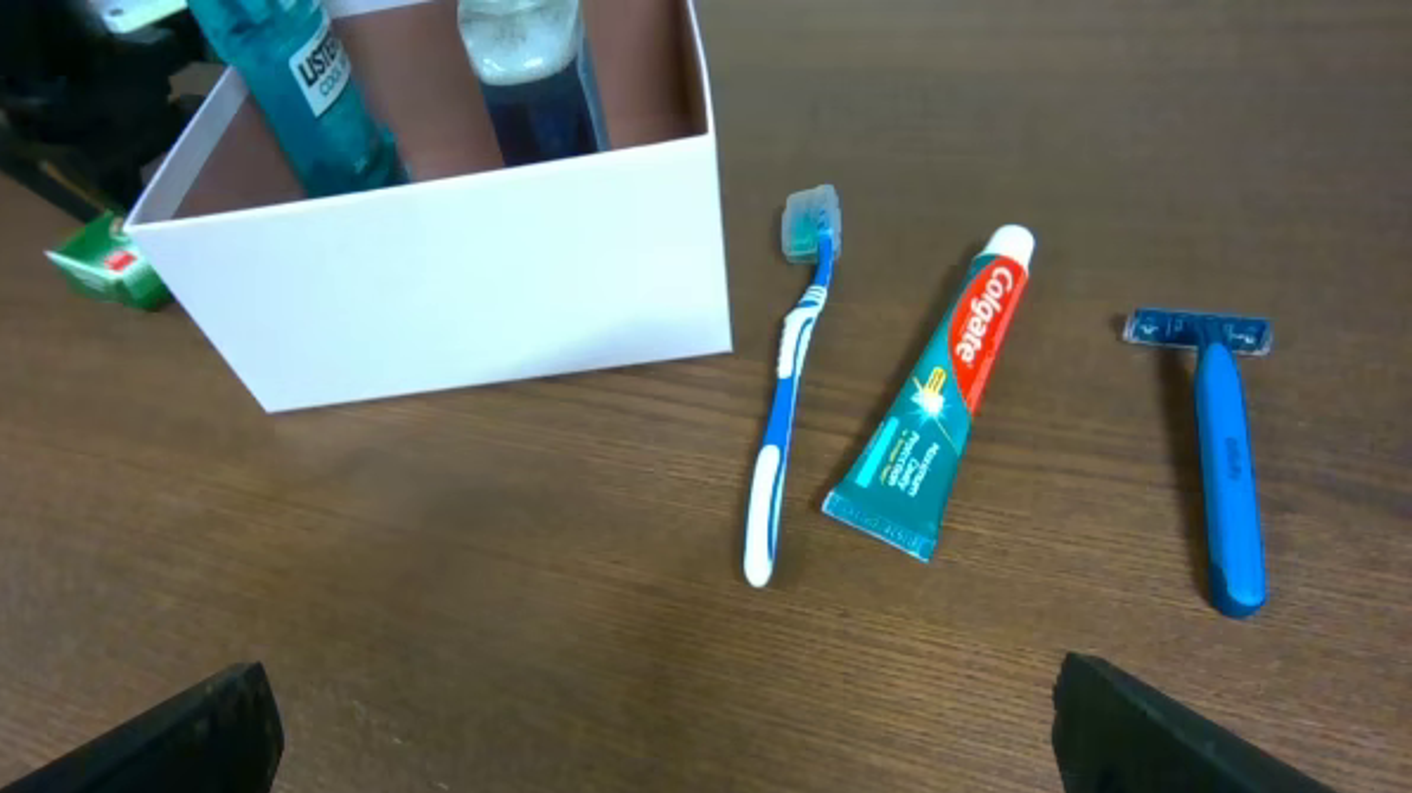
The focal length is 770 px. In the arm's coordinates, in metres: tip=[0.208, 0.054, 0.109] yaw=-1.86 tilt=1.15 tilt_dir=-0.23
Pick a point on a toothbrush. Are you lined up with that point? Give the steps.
Toothbrush: pixel (813, 216)
Spot straight below the gripper: below the picture
Offset right in the picture ≈ 0.056 m
Offset up in the picture ≈ 0.243 m
Picture right, in the arm's axes = (cos(yaw), sin(yaw)) = (cos(-1.86), sin(-1.86)) = (-0.285, -0.958)
Picture up, in the arm's axes = (-sin(yaw), cos(yaw)) = (0.958, -0.285)
Move = offset right × picture right + offset up × picture up = 0.056 × (-0.285, -0.958) + 0.243 × (0.958, -0.285) = (0.217, -0.123) m
Target = tip + move = (0.208, 0.054) + (0.217, -0.123) = (0.425, -0.069) m
Length of the move = √(0.217² + (-0.123)²) = 0.249 m
Lined up (within 0.02 m)? 0.249 ≥ 0.02, so no
